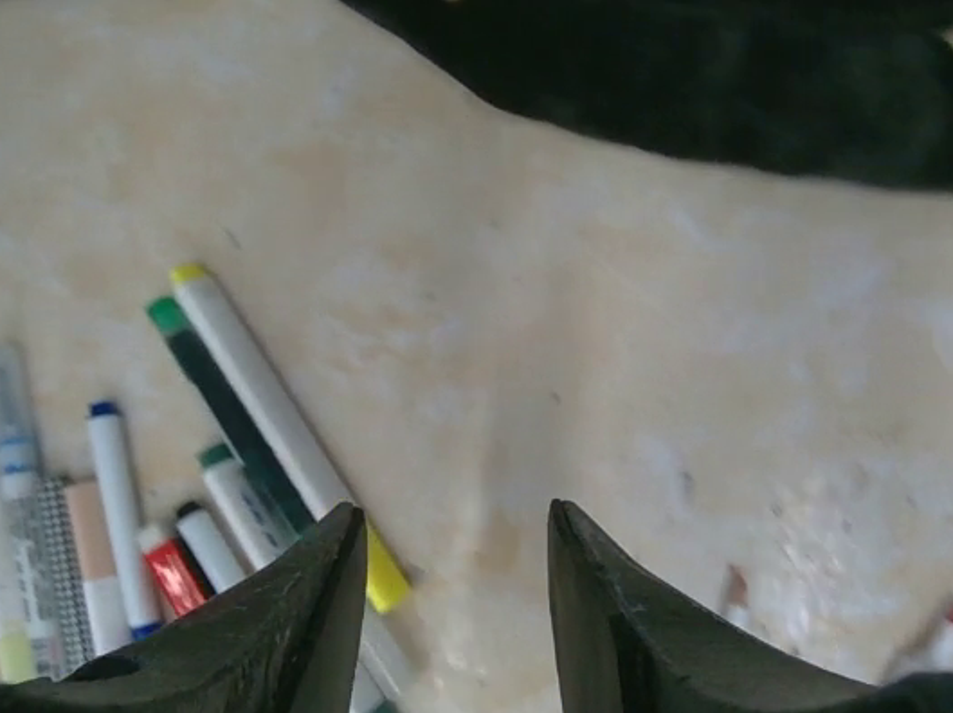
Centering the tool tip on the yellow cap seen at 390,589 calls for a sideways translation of 2.2cm left.
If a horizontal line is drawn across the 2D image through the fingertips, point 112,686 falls below it.
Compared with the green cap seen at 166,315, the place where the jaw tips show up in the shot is lower.
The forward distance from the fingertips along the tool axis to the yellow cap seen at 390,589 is 2.8cm.
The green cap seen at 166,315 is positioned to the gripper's left.
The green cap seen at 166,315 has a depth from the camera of 24.1cm.
